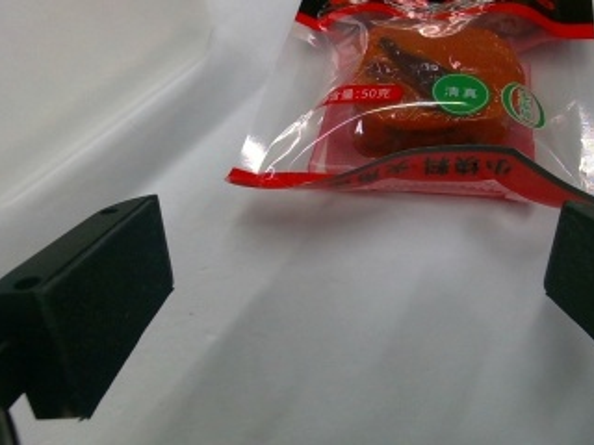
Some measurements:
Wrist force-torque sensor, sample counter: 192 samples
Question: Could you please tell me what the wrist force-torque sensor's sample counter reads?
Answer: The sample counter reads 192 samples.

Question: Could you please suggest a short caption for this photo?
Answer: Packaged snack near a robot gripper

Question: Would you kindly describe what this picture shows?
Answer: A clear plastic packet with red and black trim and Chinese writing, holding a reddish-brown food item, lies on a white surface beyond two black gripper fingers.

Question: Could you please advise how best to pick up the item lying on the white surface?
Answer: Grip gently around its thick middle

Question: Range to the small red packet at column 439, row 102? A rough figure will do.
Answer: 0.12 m

